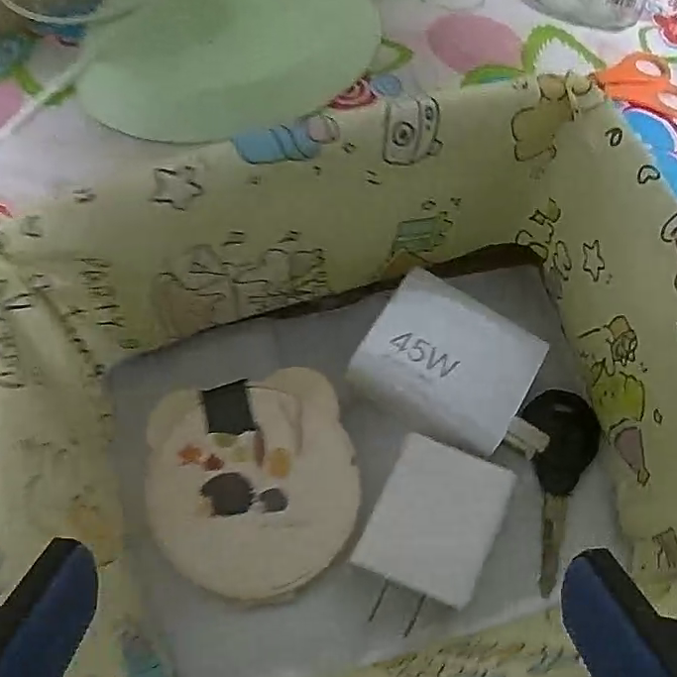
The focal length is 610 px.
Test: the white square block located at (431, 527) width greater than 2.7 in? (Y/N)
N
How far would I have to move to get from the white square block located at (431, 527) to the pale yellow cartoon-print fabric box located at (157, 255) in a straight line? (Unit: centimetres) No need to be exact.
Around 12 cm
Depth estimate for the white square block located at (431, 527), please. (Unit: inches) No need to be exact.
Around 7 in
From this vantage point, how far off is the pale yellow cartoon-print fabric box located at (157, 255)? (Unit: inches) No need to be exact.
Around 7 in
